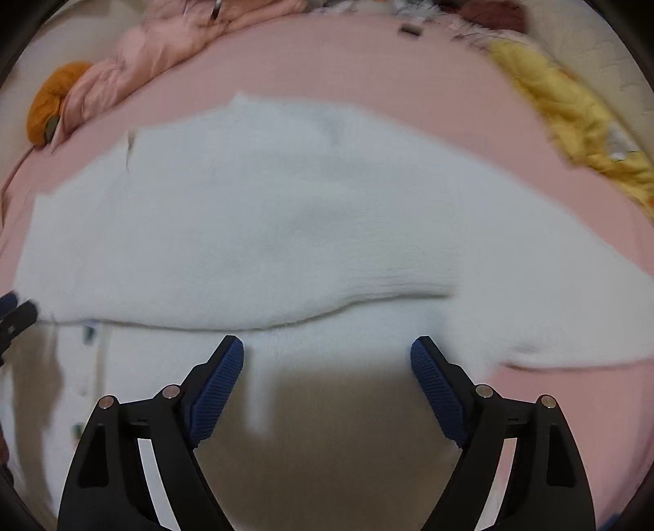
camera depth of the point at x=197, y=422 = 6.1 cm
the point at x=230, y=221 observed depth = 13.7 cm
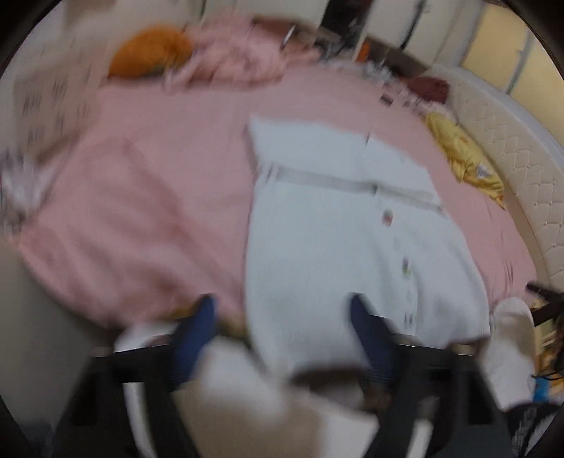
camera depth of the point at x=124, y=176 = 27.6 cm
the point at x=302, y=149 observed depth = 40.3 cm
